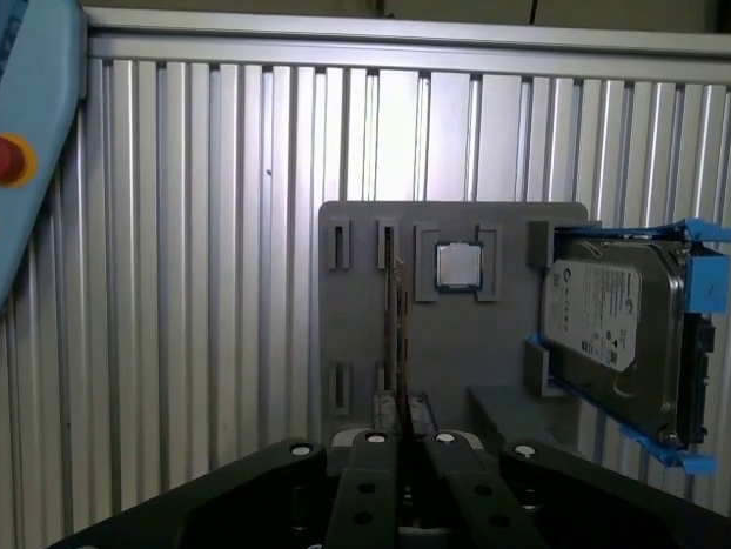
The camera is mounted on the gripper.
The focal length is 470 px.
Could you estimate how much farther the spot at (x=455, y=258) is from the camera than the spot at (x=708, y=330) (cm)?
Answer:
12.8
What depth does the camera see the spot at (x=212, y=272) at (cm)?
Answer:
36.0
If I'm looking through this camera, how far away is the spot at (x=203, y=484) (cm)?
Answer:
9.1
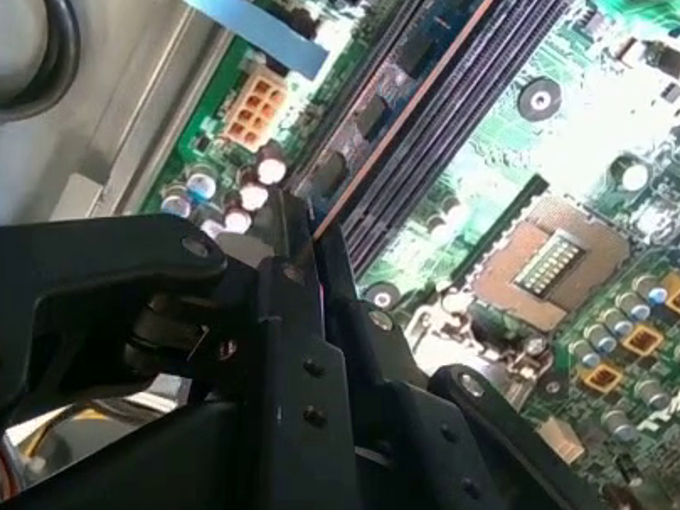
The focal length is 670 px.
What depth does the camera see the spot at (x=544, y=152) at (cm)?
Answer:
19.6
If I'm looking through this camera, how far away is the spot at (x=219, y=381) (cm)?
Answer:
10.6
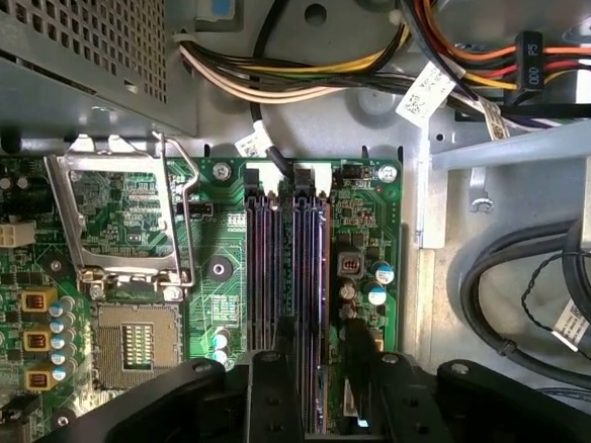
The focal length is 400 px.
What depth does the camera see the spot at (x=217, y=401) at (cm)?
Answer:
9.9
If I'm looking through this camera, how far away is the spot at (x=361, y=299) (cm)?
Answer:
17.6
